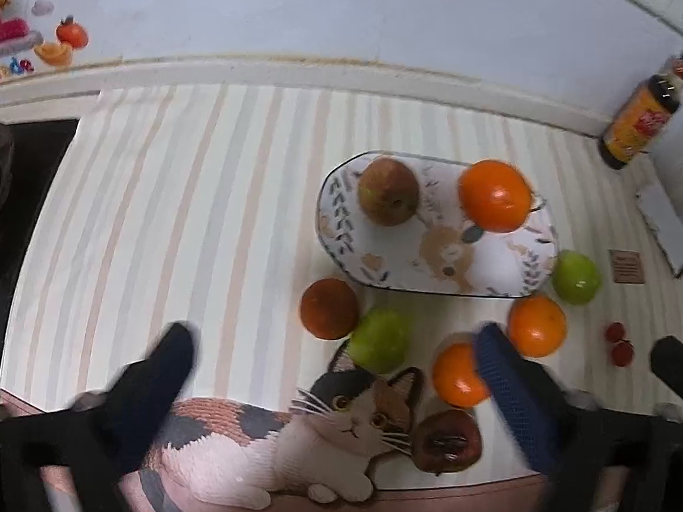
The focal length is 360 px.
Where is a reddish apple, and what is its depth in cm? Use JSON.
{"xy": [387, 190], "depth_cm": 32.6}
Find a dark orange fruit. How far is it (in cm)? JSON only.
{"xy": [328, 309], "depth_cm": 29.9}
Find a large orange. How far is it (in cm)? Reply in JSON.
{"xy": [494, 195], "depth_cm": 32.5}
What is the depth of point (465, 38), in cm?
37.6
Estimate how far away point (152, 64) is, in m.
0.427
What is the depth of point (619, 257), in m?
0.378
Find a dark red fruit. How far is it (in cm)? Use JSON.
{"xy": [446, 442], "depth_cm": 23.8}
